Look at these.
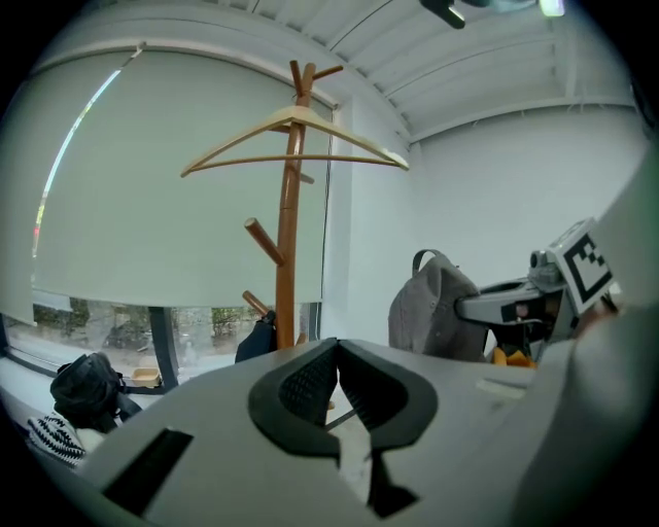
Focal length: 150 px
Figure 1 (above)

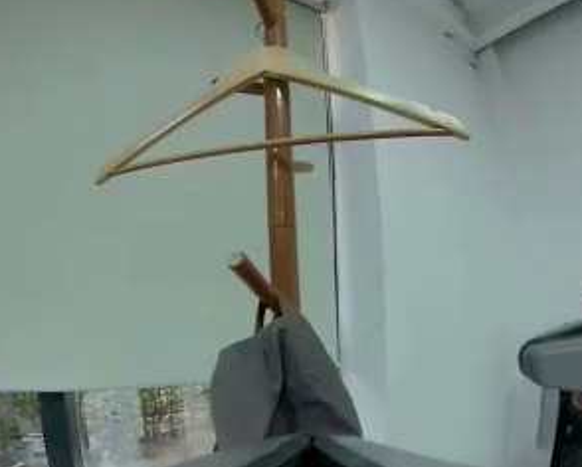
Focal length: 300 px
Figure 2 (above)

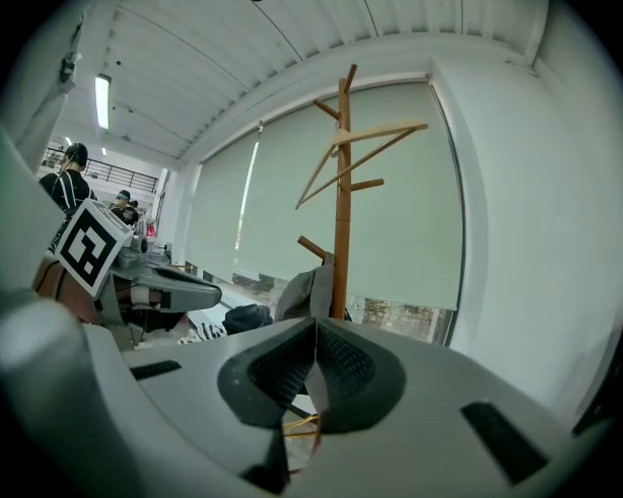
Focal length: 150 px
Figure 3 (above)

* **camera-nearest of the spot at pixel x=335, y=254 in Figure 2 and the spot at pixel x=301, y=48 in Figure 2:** spot at pixel x=335, y=254 in Figure 2
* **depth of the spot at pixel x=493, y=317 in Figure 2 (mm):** 1154
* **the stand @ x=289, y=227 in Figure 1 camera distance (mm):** 253
